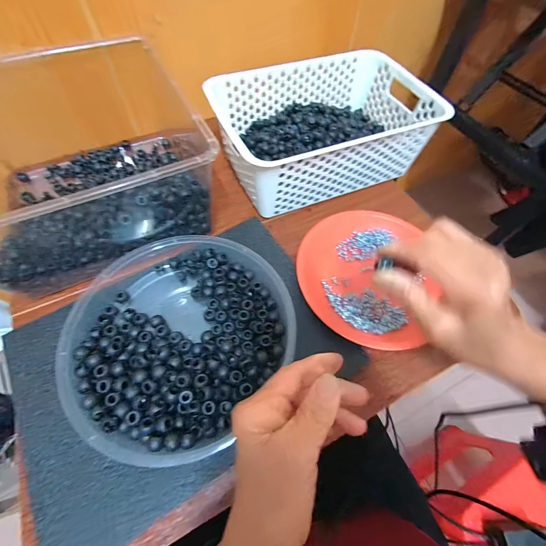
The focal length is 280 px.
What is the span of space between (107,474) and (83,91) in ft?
1.70

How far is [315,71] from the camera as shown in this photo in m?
0.45

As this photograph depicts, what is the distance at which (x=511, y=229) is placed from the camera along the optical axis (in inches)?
31.73

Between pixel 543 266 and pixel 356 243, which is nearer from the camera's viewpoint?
pixel 356 243

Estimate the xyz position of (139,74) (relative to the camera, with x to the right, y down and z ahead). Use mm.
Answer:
(-210, -312, 435)

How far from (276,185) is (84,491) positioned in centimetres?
36.9

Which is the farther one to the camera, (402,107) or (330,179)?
(402,107)

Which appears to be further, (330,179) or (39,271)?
(330,179)

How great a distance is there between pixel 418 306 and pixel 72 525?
0.34 meters

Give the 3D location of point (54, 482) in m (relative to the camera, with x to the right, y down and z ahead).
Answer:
(-0.197, 0.189, 0.250)

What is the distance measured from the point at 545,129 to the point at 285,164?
0.60 metres

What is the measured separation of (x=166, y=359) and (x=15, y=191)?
393 millimetres

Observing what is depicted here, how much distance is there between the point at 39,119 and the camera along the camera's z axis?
43.6 cm

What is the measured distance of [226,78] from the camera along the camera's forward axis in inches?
16.07

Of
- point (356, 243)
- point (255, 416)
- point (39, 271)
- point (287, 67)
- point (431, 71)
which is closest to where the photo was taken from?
point (255, 416)

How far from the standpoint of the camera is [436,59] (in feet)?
2.06

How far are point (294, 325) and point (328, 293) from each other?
8.6cm

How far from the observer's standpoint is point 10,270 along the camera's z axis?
289 millimetres

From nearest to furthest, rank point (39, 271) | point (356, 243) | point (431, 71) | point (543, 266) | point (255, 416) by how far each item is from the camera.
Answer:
1. point (255, 416)
2. point (39, 271)
3. point (356, 243)
4. point (431, 71)
5. point (543, 266)

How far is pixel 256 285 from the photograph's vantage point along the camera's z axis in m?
0.34

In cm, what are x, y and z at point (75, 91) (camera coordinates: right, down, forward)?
(-30.4, -27.9, 42.5)

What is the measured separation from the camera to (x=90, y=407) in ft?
0.85

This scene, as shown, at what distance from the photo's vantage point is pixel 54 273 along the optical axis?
328mm
